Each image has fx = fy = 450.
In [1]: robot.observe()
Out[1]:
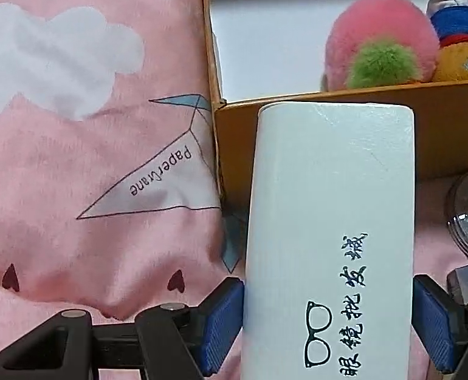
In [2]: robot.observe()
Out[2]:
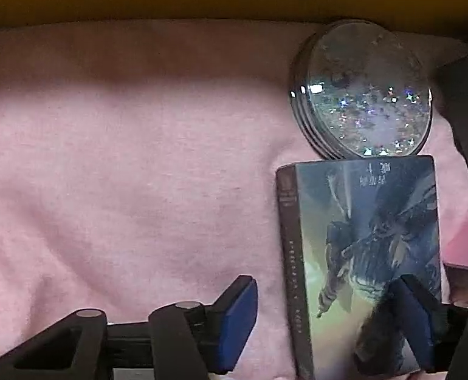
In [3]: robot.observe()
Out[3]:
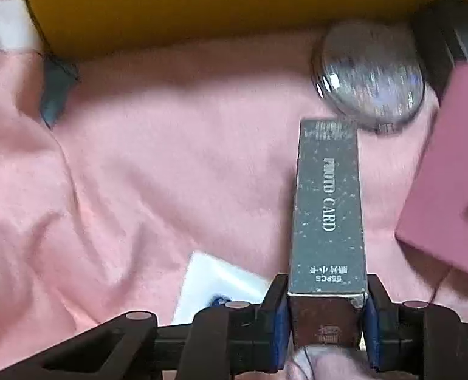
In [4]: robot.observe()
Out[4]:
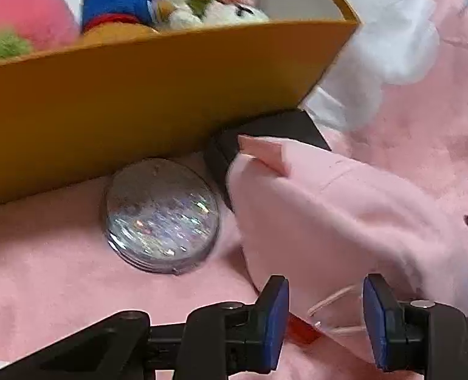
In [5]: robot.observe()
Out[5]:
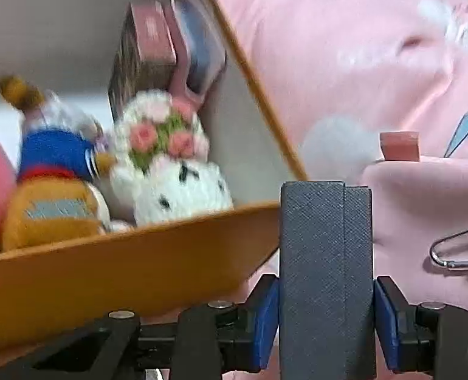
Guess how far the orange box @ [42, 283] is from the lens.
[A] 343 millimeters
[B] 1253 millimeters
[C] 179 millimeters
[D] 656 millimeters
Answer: [C]
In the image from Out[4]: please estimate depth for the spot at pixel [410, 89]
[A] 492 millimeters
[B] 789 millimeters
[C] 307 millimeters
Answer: [C]
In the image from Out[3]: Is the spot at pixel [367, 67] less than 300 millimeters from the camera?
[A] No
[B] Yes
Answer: [B]
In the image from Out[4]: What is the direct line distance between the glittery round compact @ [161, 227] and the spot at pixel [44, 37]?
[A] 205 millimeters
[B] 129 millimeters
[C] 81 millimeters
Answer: [B]
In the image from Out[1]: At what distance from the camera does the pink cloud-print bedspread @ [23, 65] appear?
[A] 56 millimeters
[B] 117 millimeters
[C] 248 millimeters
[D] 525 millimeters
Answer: [C]
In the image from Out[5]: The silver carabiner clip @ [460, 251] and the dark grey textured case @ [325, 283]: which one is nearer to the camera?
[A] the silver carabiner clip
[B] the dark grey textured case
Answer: [B]
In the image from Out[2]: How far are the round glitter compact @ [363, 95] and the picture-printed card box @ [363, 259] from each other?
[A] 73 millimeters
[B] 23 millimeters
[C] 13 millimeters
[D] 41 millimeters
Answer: [A]
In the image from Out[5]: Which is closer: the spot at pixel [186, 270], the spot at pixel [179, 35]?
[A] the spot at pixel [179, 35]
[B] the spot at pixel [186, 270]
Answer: [B]
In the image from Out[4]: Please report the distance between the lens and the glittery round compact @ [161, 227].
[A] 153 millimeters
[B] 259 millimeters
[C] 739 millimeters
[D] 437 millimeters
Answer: [B]
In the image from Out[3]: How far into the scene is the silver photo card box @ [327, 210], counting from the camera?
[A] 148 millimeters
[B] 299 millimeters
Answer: [A]
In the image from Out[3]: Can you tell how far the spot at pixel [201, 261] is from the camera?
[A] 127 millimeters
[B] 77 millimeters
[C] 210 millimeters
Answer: [C]
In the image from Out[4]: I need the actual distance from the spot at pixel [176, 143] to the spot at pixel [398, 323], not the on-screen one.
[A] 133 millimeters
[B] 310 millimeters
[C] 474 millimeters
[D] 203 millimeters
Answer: [D]
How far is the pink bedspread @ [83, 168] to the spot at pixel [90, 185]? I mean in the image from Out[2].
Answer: 7 millimeters
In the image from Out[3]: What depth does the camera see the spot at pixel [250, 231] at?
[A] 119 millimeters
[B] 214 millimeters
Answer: [B]
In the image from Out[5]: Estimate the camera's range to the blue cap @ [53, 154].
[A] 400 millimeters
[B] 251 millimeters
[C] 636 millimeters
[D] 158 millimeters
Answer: [B]
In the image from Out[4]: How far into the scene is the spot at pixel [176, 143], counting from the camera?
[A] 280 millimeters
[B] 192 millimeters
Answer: [A]
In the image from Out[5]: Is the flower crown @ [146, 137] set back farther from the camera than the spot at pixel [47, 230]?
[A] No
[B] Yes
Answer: [B]
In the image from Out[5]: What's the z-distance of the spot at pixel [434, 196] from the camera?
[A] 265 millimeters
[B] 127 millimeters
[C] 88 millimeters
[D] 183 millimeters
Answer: [D]
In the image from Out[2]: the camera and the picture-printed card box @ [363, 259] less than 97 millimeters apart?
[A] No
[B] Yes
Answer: [A]
